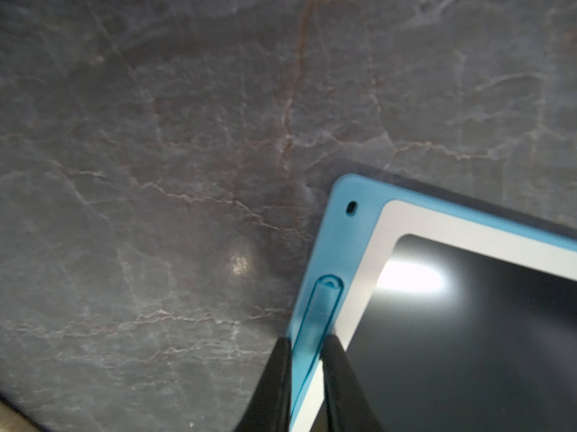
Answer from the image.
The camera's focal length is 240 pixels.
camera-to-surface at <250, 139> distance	7.1 cm
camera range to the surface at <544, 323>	8.3 cm
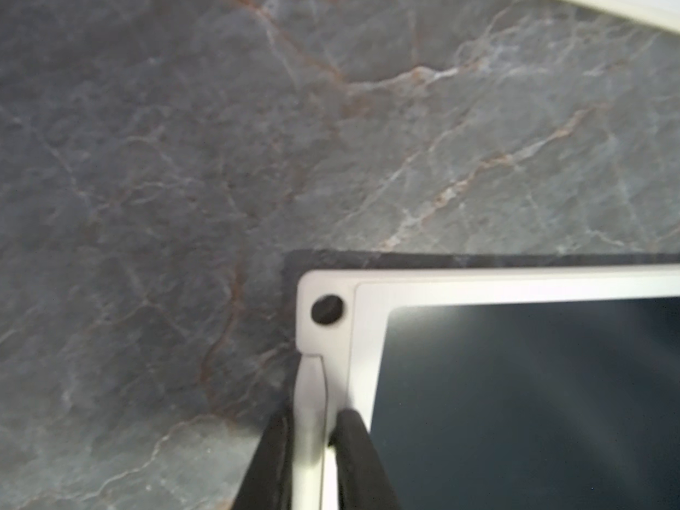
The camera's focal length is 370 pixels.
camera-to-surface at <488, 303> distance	9.6 cm
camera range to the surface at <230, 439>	9.7 cm
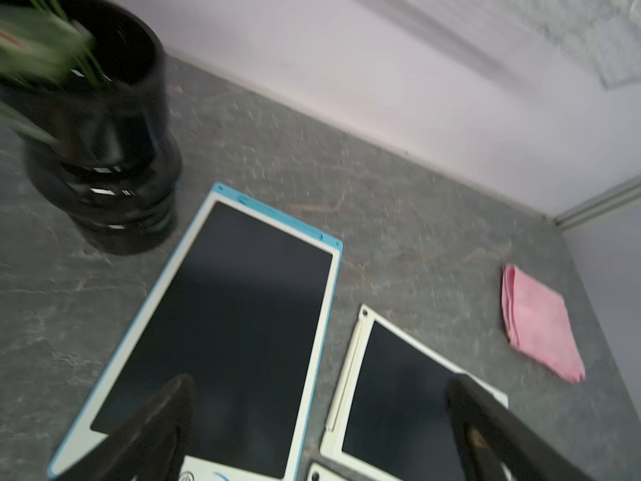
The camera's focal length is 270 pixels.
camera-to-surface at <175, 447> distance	8.3 cm
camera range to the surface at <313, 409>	28.7 cm
